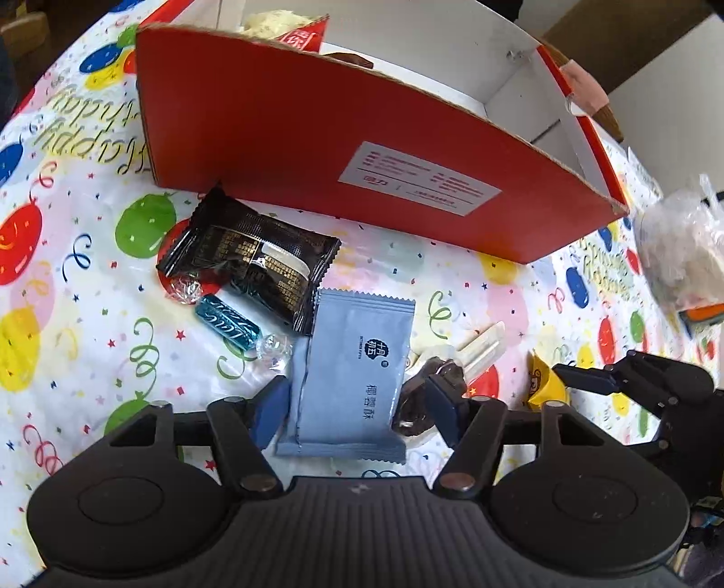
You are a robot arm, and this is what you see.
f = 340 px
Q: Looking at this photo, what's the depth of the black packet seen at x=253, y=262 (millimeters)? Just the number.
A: 153
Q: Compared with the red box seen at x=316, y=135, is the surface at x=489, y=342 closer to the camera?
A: no
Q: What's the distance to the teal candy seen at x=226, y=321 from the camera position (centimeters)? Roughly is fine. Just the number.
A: 16
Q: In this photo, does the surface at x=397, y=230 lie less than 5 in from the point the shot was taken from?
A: no
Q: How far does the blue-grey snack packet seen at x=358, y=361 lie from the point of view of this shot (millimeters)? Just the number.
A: 152
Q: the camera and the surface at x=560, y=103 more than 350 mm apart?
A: no
